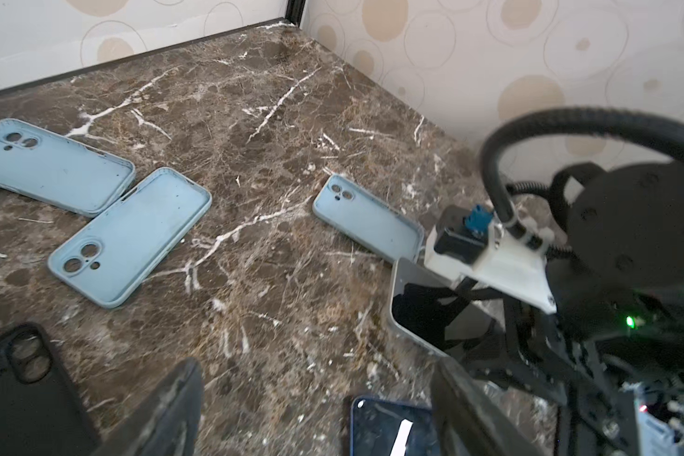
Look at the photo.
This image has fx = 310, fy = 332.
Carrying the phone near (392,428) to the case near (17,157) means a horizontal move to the left in the frame.
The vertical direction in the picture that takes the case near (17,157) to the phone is down.
